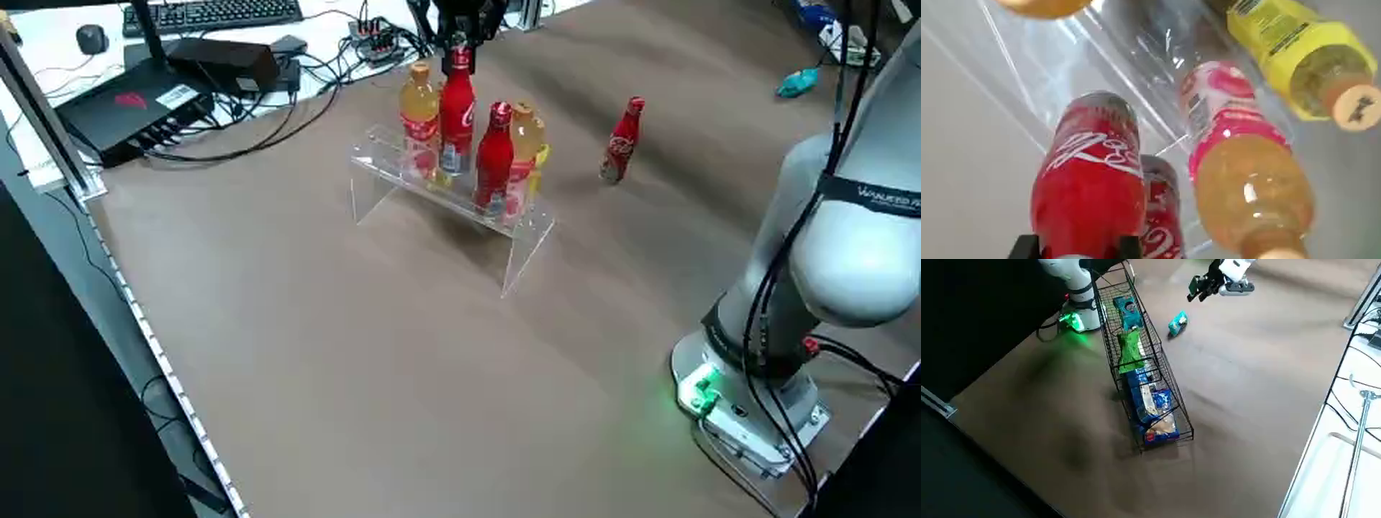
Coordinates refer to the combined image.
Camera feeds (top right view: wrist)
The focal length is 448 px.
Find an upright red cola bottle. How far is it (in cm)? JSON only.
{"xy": [1091, 187], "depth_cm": 17.2}
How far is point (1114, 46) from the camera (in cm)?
46.9
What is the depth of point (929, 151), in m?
0.55
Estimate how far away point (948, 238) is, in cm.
60.9
